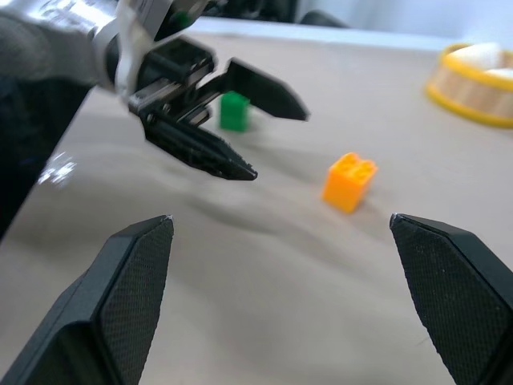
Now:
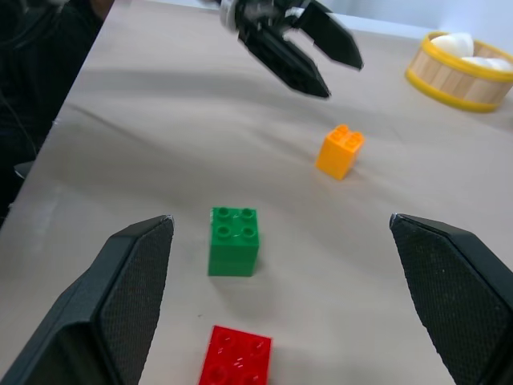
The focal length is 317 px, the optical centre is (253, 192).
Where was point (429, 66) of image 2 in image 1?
[450, 81]
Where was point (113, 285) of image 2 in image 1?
on the gripper
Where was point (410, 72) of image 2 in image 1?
[430, 88]
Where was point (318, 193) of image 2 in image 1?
[324, 230]
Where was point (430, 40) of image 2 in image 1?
[451, 53]
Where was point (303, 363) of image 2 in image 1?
out of view
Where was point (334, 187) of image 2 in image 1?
[343, 221]
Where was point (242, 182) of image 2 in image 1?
[240, 219]
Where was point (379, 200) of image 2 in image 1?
hidden
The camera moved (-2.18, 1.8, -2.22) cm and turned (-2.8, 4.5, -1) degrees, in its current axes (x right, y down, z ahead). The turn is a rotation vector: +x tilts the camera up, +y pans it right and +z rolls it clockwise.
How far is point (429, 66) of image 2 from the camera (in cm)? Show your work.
In image 1: (450, 81)
Lens distortion: small
Without the rotation = (450, 81) rotated by (2.8, -4.5, 1) degrees = (422, 72)
Disparity in x = 422 − 429 = -7 px, too small to triangulate
Depth by eye ≈ 50.2 cm
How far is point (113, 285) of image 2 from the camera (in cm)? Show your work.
In image 1: it moves with the camera, so can't triangulate
Depth by eye ≈ 6.3 cm
